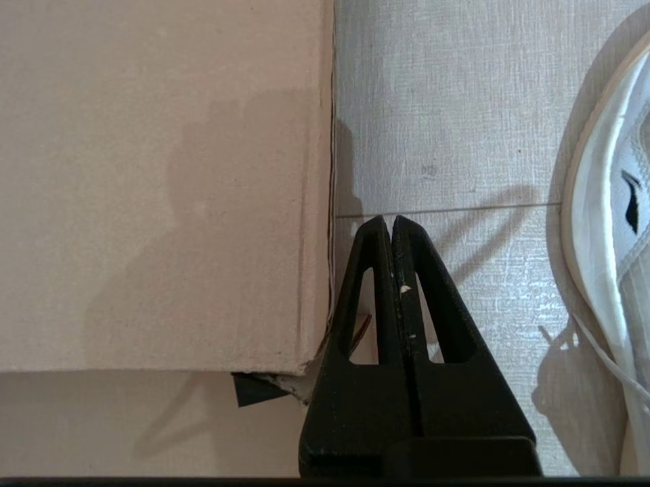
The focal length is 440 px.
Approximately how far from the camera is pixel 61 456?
263mm

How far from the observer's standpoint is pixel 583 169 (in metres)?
0.184

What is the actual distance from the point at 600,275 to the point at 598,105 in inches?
3.03

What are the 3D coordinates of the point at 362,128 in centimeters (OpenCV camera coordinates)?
(1.9, -5.8, 21.8)

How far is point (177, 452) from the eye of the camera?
24.7 centimetres

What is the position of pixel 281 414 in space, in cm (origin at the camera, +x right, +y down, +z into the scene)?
(-2.3, 9.1, 23.3)

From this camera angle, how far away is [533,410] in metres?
0.212

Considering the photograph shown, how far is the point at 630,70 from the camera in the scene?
0.580ft

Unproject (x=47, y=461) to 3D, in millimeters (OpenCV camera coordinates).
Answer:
(-162, 128, 265)

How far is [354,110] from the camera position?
0.716 ft

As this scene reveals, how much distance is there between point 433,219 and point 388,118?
2.17 inches

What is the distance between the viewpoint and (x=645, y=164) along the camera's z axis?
7.36 inches

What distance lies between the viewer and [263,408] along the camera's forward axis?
0.235m

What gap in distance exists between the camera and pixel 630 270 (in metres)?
0.190
